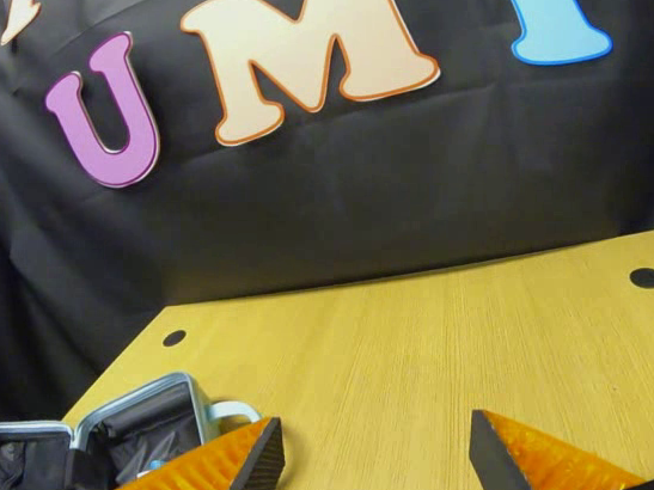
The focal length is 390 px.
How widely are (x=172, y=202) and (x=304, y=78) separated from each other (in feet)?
1.09

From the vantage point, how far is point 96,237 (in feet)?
2.34

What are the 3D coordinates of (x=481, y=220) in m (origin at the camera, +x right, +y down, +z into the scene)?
(0.245, -0.047, 0.575)

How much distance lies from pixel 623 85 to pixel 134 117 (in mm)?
818

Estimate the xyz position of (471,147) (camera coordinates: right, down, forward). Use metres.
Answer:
(0.213, -0.169, 0.528)

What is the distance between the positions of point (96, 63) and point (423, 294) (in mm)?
756

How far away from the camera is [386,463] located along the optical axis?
33.0cm

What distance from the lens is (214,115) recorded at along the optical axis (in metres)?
0.57

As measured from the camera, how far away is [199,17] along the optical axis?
51.0 cm

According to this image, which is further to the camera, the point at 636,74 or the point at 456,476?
the point at 636,74

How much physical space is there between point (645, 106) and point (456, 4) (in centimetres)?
36.7

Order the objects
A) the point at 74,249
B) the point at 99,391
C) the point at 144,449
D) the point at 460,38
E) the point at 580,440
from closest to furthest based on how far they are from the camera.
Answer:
the point at 580,440
the point at 144,449
the point at 460,38
the point at 99,391
the point at 74,249

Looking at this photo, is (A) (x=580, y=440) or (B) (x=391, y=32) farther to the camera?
(B) (x=391, y=32)

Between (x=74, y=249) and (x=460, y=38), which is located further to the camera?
(x=74, y=249)

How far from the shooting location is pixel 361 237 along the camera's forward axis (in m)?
0.62

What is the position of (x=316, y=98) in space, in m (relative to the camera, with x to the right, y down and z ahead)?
(-0.021, -0.250, 0.539)

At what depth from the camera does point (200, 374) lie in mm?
560

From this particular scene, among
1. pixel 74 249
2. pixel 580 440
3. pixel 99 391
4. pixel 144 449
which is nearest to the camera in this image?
pixel 580 440

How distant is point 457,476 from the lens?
287 mm

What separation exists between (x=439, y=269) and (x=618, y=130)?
0.42 metres

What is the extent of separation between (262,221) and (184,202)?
0.15 m

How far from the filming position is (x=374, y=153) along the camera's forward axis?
0.56 meters

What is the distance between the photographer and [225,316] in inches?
27.94
